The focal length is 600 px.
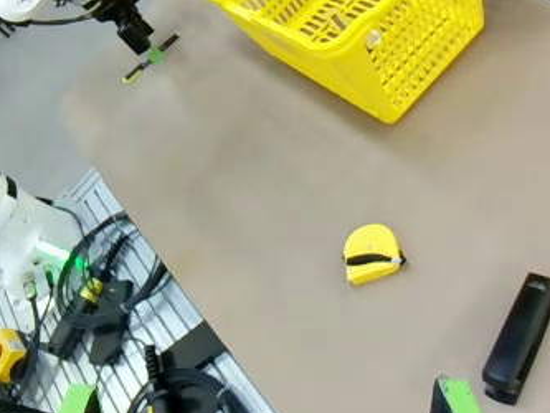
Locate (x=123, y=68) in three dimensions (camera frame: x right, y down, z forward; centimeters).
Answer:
(-29.0, -26.4, 110.2)

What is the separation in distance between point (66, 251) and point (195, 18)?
502mm

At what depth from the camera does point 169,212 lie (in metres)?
0.84

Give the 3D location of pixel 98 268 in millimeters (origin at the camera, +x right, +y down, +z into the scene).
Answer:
(-320, 112, 1052)

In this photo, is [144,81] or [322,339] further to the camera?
[144,81]

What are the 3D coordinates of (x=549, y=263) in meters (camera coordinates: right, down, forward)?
(0.271, 0.056, 0.549)

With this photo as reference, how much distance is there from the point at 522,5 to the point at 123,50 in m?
0.76

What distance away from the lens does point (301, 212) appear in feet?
2.40

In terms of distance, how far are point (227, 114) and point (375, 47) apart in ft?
1.11

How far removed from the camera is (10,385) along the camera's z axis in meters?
1.02

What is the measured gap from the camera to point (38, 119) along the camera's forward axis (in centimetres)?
301.6

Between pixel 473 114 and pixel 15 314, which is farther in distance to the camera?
pixel 15 314

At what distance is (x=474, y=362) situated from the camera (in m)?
0.54

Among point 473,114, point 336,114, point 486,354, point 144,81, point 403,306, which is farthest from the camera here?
point 144,81

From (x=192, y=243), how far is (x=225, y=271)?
7.7cm

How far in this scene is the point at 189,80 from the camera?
97.4 cm

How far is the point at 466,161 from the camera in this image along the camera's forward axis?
2.128 ft

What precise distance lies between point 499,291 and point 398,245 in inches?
4.97

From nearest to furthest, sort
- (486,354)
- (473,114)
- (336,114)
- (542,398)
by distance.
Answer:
(542,398) → (486,354) → (473,114) → (336,114)

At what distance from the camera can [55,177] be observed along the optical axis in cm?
267.1

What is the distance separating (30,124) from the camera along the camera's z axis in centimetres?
304.3

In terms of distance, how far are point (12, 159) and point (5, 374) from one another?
7.328 feet

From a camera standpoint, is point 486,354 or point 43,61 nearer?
point 486,354
